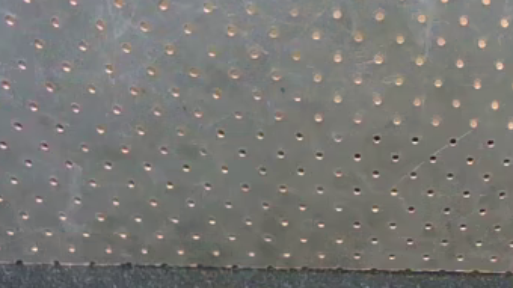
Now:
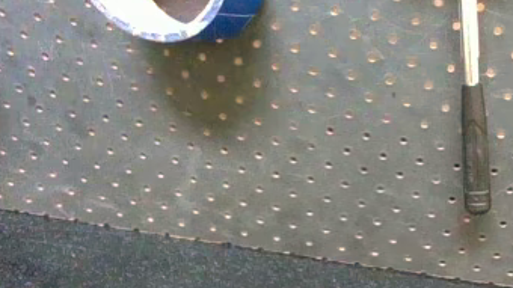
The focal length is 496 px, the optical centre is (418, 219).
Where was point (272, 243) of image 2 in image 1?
[176, 257]
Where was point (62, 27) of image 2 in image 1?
out of view
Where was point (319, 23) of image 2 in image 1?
[192, 21]
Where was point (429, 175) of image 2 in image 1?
[330, 169]
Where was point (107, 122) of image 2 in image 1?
out of view
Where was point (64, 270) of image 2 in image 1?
out of view
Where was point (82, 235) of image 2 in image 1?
out of view
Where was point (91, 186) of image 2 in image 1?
out of view
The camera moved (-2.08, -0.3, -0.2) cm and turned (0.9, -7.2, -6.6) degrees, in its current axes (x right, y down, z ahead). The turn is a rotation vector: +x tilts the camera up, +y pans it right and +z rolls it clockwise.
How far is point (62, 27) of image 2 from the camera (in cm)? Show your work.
Same point in image 1: out of view, so can't triangulate
Depth ≈ 33.6 cm
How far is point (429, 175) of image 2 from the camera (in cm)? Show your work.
Same point in image 1: (330, 169)
Lens distortion: small
Corrected for the turn = (330, 169) rotated by (-0.9, 7.2, 6.6) degrees = (399, 171)
Disparity in x = 399 - 429 = -30 px
Pixels from centre = 399 - 418 = -19 px
Depth = (focal length × move right - pixels from centre × move ahead) / disparity = (496 × (-2.08) - (-19) × (-0.2)) / (-30) = (-1031.68 - 3.8) / (-30) = -1035.48 / (-30) = 34.5 cm
